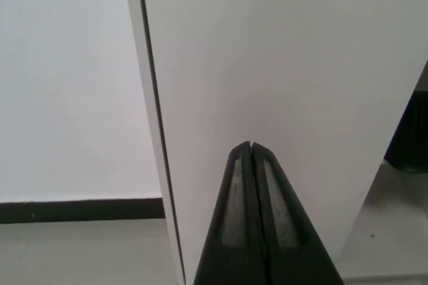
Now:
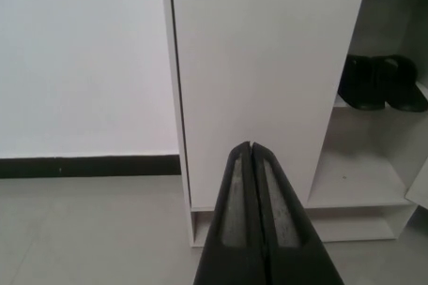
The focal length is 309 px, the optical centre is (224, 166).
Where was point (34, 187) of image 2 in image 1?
[1, 235]
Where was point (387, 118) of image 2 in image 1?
hidden
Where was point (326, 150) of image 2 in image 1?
hidden
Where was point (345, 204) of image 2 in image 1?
[376, 276]
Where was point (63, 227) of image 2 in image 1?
out of view
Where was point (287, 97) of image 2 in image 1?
[311, 169]
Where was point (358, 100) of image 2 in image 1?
[400, 161]
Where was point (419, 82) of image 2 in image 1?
out of view
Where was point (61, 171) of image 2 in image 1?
[34, 216]
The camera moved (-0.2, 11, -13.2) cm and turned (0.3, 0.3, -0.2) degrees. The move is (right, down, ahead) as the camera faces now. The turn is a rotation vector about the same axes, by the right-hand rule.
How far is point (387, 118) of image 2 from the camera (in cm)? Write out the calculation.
Match in image 1: hidden, so can't triangulate
Estimated depth ~ 74.8 cm
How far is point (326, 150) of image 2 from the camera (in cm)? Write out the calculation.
Match in image 1: hidden, so can't triangulate
Estimated depth ~ 77.7 cm
